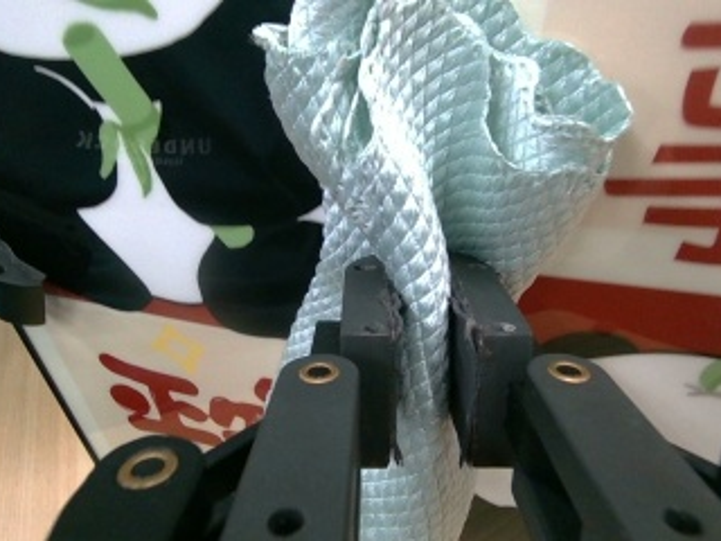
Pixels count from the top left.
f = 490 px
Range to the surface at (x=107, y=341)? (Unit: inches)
6.6 in

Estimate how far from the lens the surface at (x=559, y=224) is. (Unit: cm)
8.1 cm

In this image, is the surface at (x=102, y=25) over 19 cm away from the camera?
no

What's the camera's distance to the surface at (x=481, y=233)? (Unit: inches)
3.5 in

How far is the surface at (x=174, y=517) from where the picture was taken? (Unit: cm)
5.1 cm

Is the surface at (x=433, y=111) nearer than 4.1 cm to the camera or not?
no

